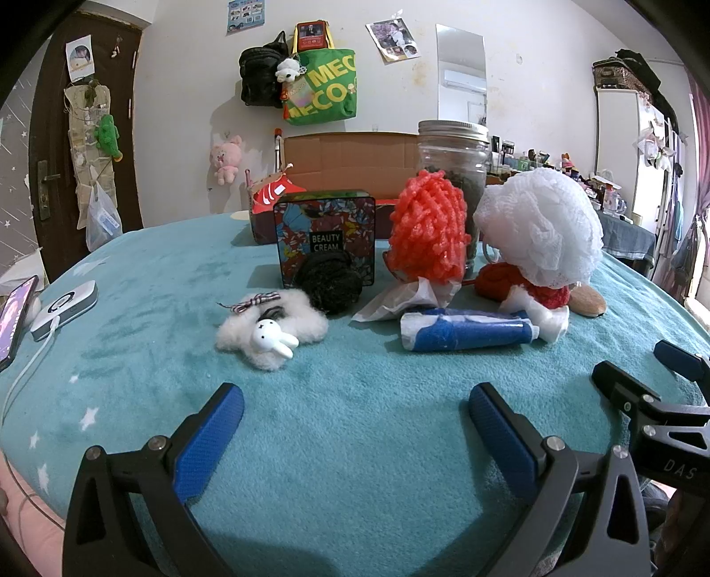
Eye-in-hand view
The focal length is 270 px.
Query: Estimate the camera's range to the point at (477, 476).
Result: Around 7.6 centimeters.
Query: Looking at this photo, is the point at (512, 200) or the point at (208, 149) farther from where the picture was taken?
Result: The point at (208, 149).
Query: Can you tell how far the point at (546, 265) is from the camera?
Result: Around 12.6 centimeters.
